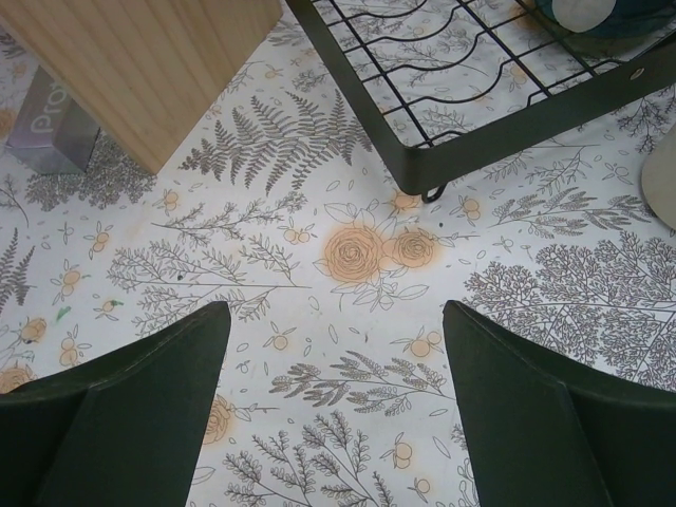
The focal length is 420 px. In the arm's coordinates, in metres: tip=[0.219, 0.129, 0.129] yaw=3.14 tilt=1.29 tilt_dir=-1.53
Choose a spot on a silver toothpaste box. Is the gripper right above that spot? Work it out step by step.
Silver toothpaste box: pixel (53, 136)
Where the gripper would land: (364, 365)
Error right in the picture ≈ -0.231 m
Error up in the picture ≈ 0.170 m
Picture right, in the arm's axes = (cos(yaw), sin(yaw)) = (cos(3.14), sin(3.14)) = (-1.000, 0.002)
Picture up, in the arm's axes = (-sin(yaw), cos(yaw)) = (-0.002, -1.000)
Move = error right × picture right + error up × picture up = -0.231 × (-1.000, 0.002) + 0.170 × (-0.002, -1.000) = (0.231, -0.170) m
Target = tip + move = (0.219, 0.129) + (0.231, -0.170) = (0.450, -0.041) m
Length of the move = √(0.231² + (-0.170)²) = 0.287 m
Lined up (within 0.02 m)? 0.287 ≥ 0.02, so no
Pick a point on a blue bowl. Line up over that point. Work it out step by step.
Blue bowl: pixel (635, 18)
Where the gripper would land: (364, 365)
Error right in the picture ≈ 0.195 m
Error up in the picture ≈ 0.218 m
Picture right, in the arm's axes = (cos(yaw), sin(yaw)) = (cos(3.14), sin(3.14)) = (-1.000, 0.002)
Picture up, in the arm's axes = (-sin(yaw), cos(yaw)) = (-0.002, -1.000)
Move = error right × picture right + error up × picture up = 0.195 × (-1.000, 0.002) + 0.218 × (-0.002, -1.000) = (-0.195, -0.218) m
Target = tip + move = (0.219, 0.129) + (-0.195, -0.218) = (0.024, -0.089) m
Length of the move = √((-0.195)² + (-0.218)²) = 0.292 m
Already lined up (within 0.02 m)? 0.292 ≥ 0.02, so no
